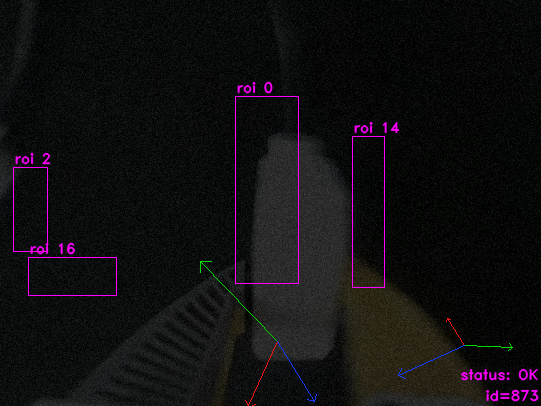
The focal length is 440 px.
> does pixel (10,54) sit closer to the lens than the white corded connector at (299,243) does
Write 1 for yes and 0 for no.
0
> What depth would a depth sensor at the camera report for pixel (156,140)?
138 mm
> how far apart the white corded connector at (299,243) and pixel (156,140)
60 mm
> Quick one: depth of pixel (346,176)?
134 mm
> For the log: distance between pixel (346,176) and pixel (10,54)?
111 mm
